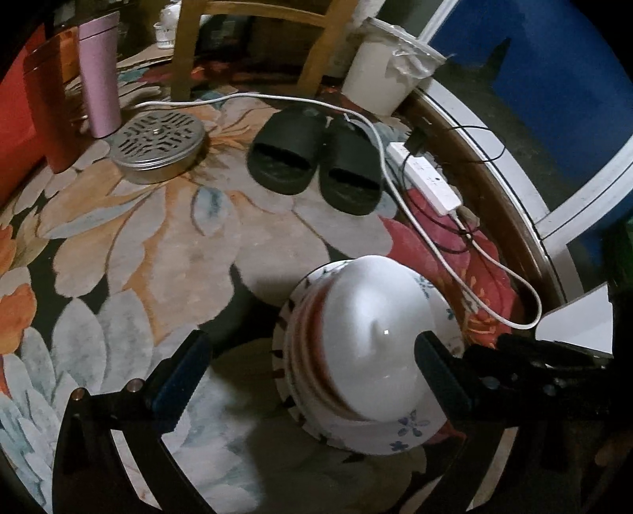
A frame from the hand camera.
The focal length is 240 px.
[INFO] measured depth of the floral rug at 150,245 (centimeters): 21.7
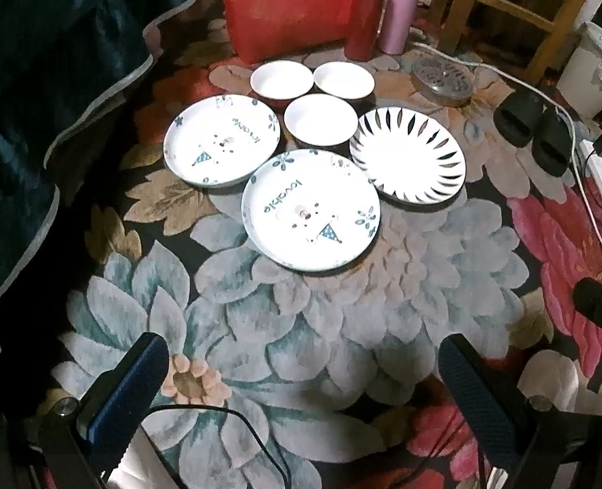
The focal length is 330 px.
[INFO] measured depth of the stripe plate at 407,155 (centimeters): 51.4
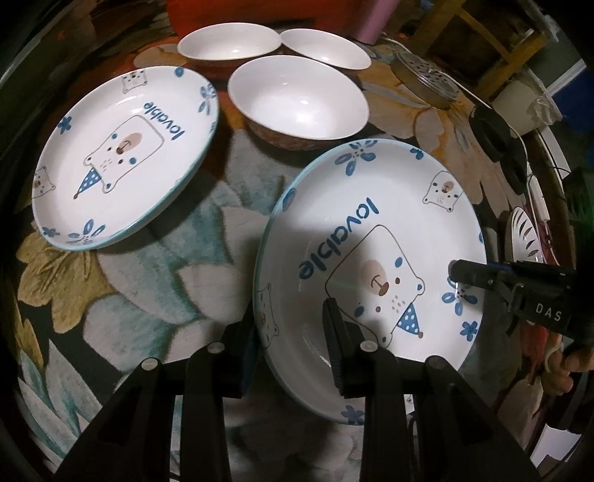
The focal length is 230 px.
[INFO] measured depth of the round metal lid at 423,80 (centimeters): 24.6
